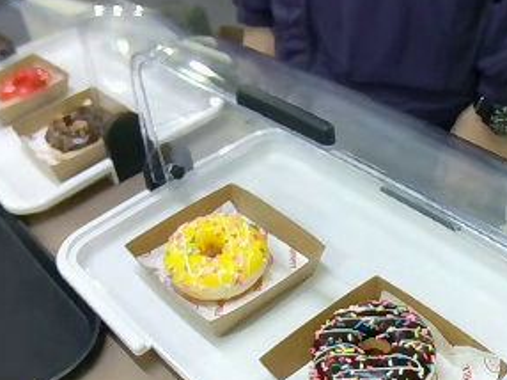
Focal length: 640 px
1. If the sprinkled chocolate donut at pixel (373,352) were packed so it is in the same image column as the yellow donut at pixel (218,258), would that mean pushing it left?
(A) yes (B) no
(A)
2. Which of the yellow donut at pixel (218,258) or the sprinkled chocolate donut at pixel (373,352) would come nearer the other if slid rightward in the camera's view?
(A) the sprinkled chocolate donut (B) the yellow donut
(B)
